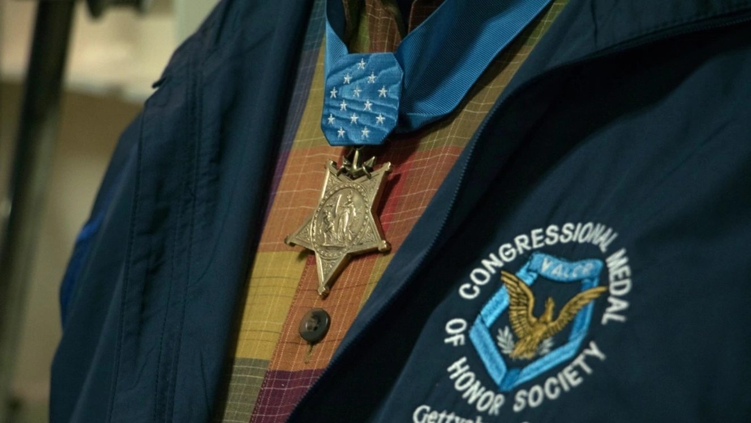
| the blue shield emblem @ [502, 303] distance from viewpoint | 50 cm |
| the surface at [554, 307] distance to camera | 49 cm |
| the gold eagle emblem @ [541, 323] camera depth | 49 cm |
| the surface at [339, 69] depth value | 62 cm |
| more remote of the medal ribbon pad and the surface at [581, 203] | the medal ribbon pad |
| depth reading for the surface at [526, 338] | 49 cm |
